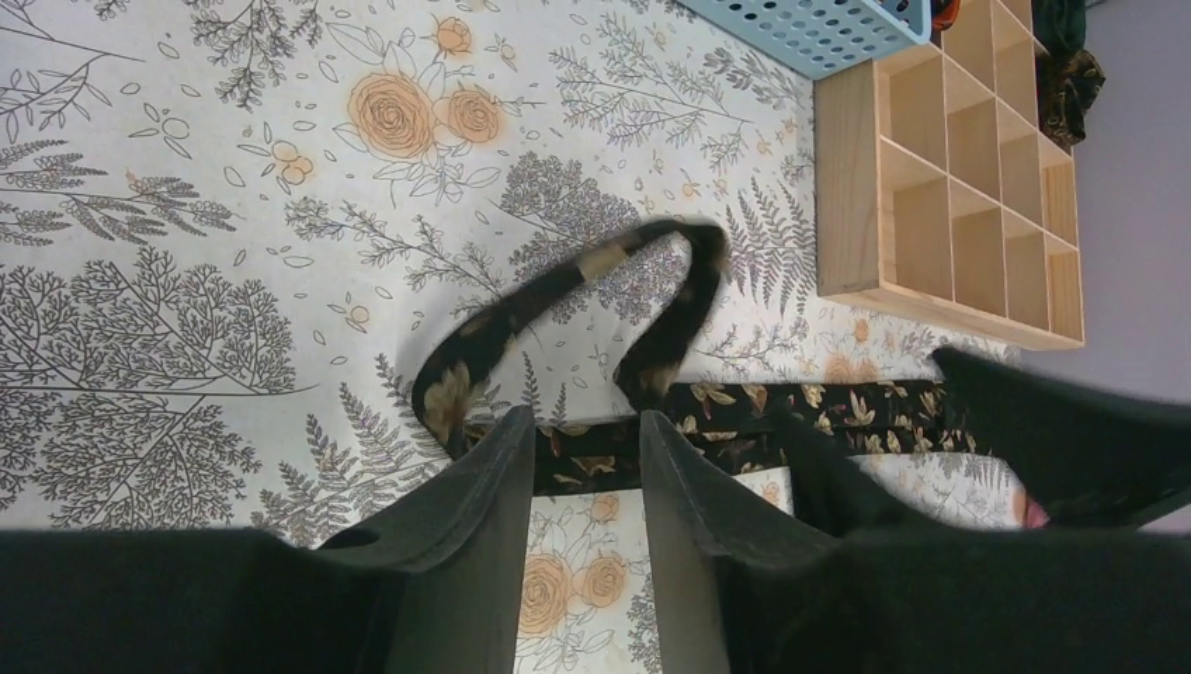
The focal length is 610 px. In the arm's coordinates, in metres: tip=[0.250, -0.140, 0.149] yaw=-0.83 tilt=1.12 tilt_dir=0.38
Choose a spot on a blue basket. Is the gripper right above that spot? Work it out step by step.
Blue basket: at (820, 35)
Spot straight below the gripper: (401, 420)
Offset right in the image ≈ 0.259 m
Offset up in the image ≈ 0.263 m
Image right, in the arm's axes = (cos(yaw), sin(yaw)) = (cos(-0.83), sin(-0.83)) = (0.675, -0.738)
Image up, in the arm's axes = (-sin(yaw), cos(yaw)) = (0.738, 0.675)
Move = offset right × image right + offset up × image up = 0.259 × (0.675, -0.738) + 0.263 × (0.738, 0.675) = (0.369, -0.014) m
Target = tip + move = (0.250, -0.140) + (0.369, -0.014) = (0.619, -0.154) m
Length of the move = √(0.369² + (-0.014)²) = 0.369 m
Lined up (within 0.02 m)? 0.369 ≥ 0.02, so no
